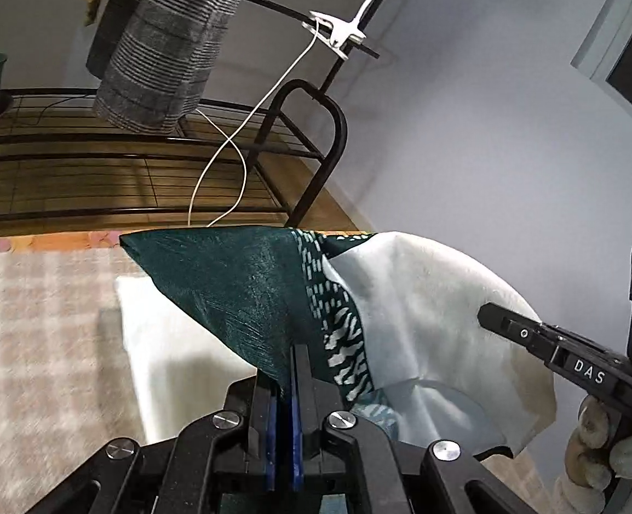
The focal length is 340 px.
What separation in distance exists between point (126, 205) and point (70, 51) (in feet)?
2.138

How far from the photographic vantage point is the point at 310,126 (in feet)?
4.830

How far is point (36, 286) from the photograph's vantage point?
19.5cm

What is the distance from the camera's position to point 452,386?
0.618 ft

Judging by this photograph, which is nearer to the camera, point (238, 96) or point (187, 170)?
point (187, 170)

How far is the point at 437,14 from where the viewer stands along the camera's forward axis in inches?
37.61

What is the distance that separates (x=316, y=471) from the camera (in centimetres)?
6.8

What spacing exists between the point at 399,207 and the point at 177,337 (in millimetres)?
1054

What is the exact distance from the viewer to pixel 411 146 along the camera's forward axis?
111.3 centimetres

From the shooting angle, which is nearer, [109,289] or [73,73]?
[109,289]

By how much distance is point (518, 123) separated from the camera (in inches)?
32.47

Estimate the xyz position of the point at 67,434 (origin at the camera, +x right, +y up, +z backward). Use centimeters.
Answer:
(-15.1, -11.0, -14.3)

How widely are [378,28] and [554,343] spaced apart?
1.413 m

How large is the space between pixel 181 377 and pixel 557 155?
3.370ft

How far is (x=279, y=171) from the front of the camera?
1.195 meters

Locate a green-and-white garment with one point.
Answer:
(280, 295)

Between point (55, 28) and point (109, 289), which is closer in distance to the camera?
point (109, 289)

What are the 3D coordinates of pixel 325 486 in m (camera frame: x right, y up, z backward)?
(0.004, -0.055, -0.068)
